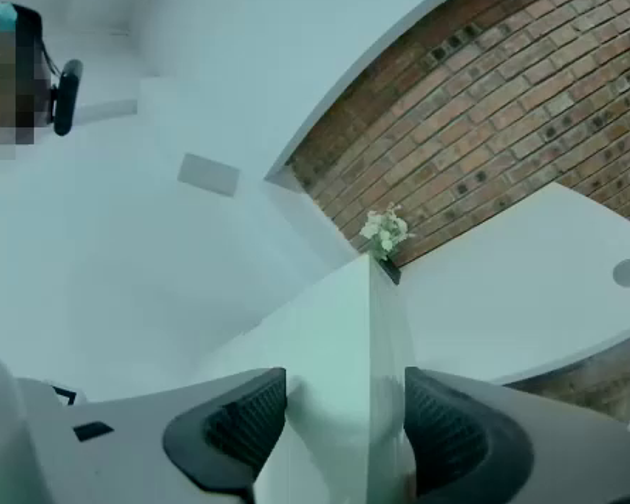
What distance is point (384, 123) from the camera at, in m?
0.690 m.
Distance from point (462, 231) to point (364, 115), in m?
0.574 m.
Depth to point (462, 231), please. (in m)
0.703 m.
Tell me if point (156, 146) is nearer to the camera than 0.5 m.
No.
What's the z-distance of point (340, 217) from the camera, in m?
0.948 m.
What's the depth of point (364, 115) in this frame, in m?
0.711 m.
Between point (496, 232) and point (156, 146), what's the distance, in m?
1.361 m.
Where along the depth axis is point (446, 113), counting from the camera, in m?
0.570 m.
